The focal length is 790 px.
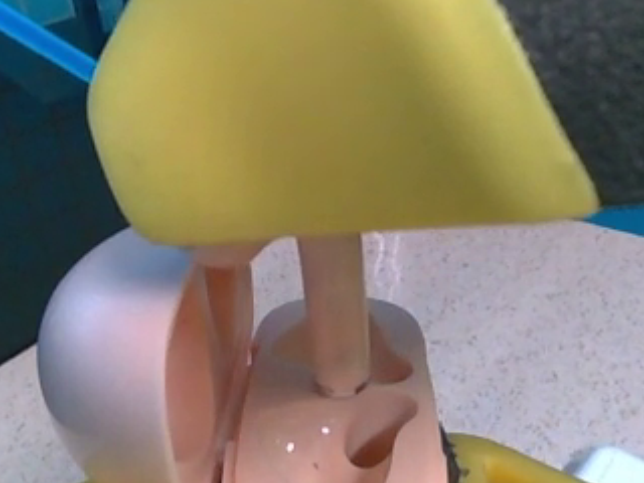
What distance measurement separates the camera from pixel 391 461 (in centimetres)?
7.1

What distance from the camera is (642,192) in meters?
0.04

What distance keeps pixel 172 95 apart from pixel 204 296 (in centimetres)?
2.5

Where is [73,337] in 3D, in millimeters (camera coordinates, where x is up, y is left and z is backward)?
(-8, 20, -65)

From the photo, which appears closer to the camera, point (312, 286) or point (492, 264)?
point (312, 286)

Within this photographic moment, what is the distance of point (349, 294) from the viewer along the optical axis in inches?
2.92

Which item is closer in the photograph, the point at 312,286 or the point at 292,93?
the point at 292,93

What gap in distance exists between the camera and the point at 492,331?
568 mm

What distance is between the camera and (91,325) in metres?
0.07

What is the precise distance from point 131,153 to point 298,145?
0.02 metres

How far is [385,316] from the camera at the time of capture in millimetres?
93

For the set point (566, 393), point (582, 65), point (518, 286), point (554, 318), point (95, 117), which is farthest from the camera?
point (518, 286)

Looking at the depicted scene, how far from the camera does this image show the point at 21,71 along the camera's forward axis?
0.55 meters

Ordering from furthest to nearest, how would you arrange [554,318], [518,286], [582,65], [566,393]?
[518,286] → [554,318] → [566,393] → [582,65]

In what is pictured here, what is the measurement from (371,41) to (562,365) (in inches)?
20.49

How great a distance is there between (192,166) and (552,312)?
1.818 feet

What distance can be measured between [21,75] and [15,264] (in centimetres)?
14.0

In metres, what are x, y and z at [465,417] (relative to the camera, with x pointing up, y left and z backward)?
(-0.110, -0.090, -0.497)

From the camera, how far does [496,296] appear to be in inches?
23.76

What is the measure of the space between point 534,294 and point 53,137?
1.254ft

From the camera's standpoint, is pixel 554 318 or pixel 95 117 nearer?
pixel 95 117

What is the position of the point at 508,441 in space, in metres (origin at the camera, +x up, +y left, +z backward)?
(-0.120, -0.112, -0.476)

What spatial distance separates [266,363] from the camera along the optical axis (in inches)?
3.26
